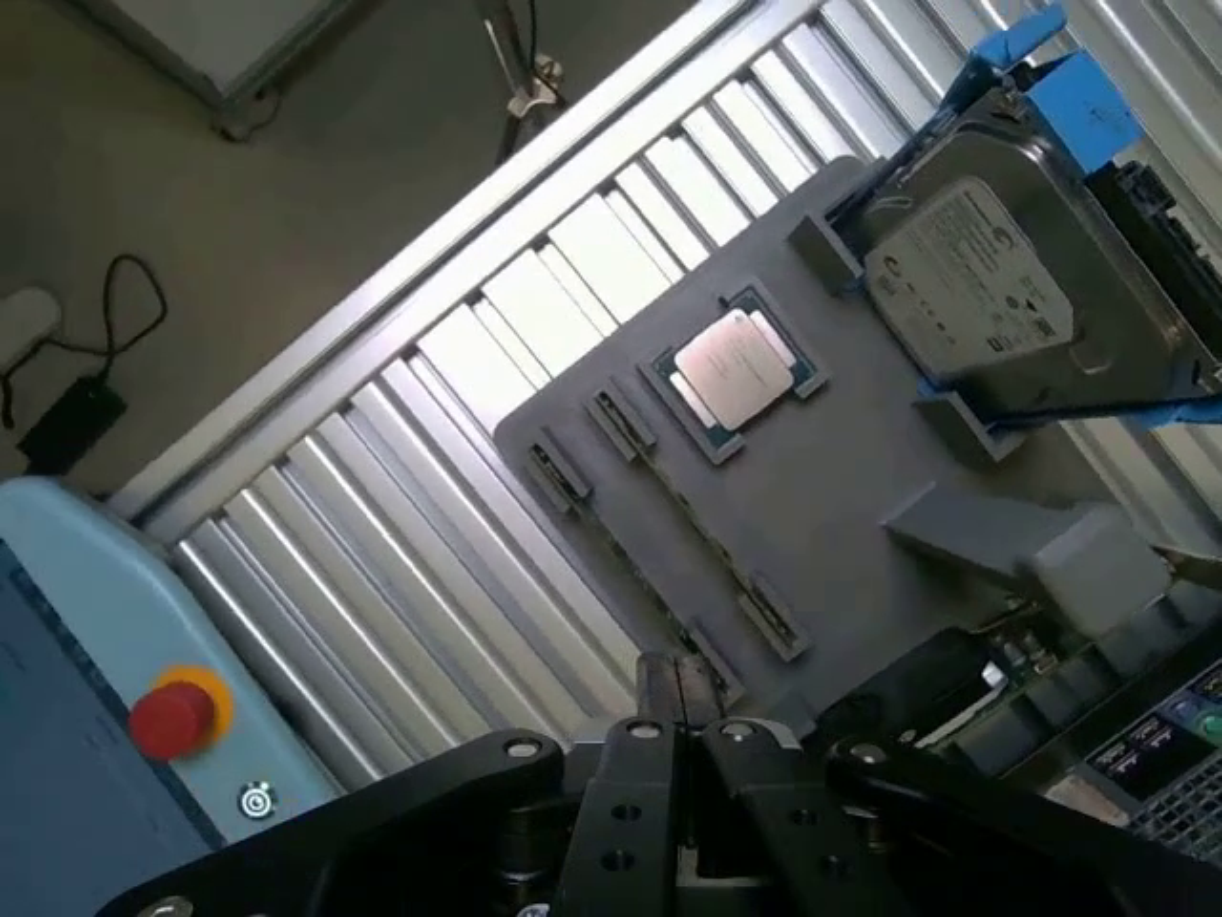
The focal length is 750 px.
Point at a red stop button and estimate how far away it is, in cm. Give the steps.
Position in the image: (172, 721)
Endpoints: (160, 688), (186, 754)
Span in the image = √((186 - 160)² + (754 - 688)²) = 71 px
Actual span ≈ 2.8 cm
Depth = focal length · actual span / span in the image = 750 · 2.8 / 71 = 29.6 cm
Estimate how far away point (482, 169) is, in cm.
117.6
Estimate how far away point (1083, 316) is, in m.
0.213
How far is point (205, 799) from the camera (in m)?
0.320
